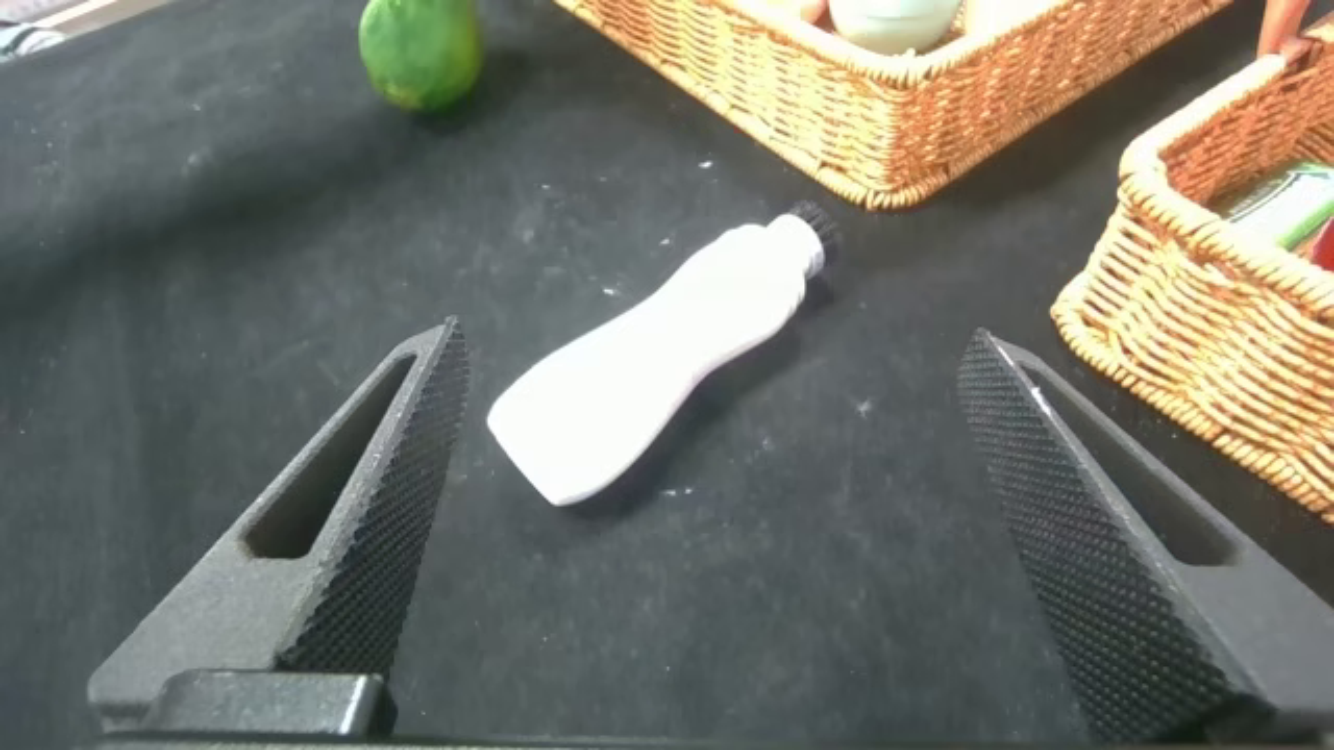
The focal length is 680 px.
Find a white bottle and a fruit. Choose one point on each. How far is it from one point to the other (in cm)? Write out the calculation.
White bottle: at (586, 409), depth ≈ 22.5 cm
Fruit: at (420, 38), depth ≈ 35.8 cm
Gap across the image ≈ 21.9 cm
Depth gap = 35.8 - 22.5 = 13.3 cm
Straight-line distance = √(gap across the image² + depth gap²) = √(21.9² + 13.3²) = 25.6 cm
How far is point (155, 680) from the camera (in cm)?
6.6
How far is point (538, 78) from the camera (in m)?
0.409
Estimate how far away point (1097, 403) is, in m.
0.232
